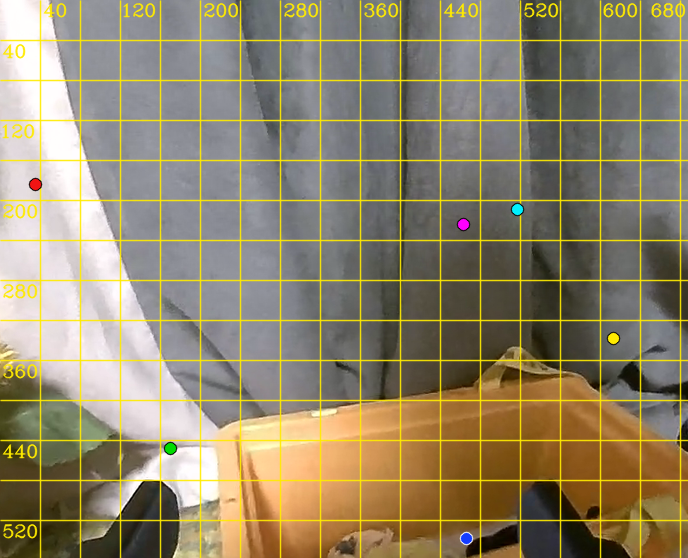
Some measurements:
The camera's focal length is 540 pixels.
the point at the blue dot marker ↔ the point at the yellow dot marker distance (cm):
23.1
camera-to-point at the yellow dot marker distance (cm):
45.9
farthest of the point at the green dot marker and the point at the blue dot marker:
point at the green dot marker
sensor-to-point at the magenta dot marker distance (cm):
37.8
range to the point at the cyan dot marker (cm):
38.5
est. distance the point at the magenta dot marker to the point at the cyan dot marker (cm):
4.7
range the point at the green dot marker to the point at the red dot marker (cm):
26.8
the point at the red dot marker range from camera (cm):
36.7
